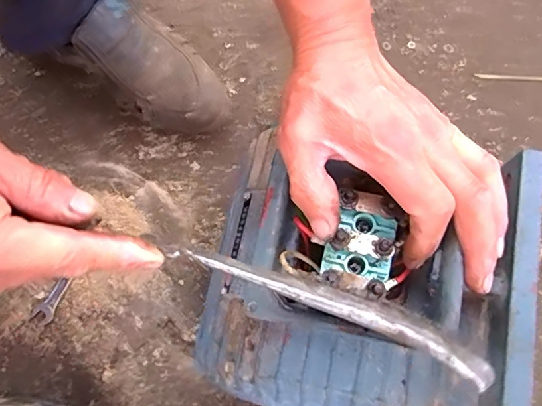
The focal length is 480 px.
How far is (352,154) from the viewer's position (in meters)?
0.253

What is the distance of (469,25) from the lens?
0.588m

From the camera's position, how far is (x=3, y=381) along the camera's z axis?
480 mm

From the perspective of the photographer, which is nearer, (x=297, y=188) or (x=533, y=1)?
(x=297, y=188)

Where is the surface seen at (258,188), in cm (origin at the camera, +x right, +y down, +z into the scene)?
(-1.0, -1.1, 36.5)

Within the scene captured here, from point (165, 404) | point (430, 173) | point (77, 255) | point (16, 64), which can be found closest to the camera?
point (77, 255)

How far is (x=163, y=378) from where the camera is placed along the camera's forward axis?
0.491m

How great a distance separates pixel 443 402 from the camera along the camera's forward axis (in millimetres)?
325

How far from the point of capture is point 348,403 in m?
0.295

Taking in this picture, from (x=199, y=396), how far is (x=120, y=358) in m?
0.090

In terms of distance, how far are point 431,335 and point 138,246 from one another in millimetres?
152

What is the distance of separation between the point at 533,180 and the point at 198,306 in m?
0.339

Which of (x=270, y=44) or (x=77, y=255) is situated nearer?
(x=77, y=255)

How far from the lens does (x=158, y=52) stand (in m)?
0.518

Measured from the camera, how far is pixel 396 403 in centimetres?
29.8

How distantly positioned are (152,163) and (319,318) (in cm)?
33.1

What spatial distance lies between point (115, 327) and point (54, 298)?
2.81 inches

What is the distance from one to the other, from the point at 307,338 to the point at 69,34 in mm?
384

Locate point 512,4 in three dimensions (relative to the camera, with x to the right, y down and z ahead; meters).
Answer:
(0.299, -0.246, 0.599)

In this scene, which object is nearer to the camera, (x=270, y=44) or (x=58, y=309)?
(x=58, y=309)

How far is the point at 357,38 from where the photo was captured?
0.898ft

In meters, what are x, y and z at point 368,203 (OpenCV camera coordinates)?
(0.058, 0.000, 0.286)

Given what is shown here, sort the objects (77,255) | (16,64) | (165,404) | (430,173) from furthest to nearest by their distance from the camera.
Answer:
(16,64), (165,404), (430,173), (77,255)
